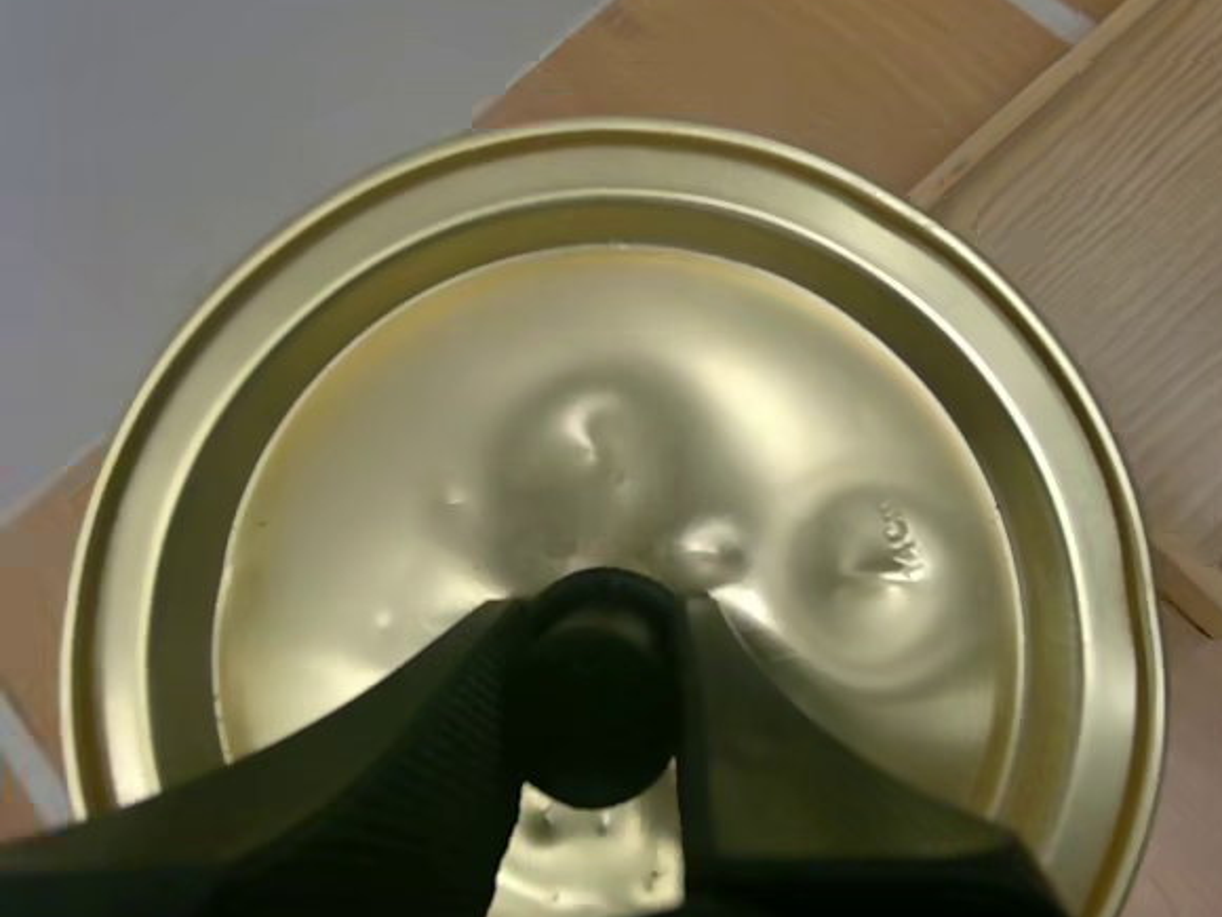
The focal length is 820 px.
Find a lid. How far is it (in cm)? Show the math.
Pixel: (671, 353)
Endpoints: (118, 435), (1145, 558)
Size in pixels = √((1145 - 118)² + (558 - 435)²) = 1034 px
Actual size ≈ 16.5 cm
Depth = focal length · actual size / size in pixels = 820 · 16.5 / 1034 = 13.1 cm
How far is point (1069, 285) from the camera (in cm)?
26.4
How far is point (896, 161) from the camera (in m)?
0.29
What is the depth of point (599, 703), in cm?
11.1
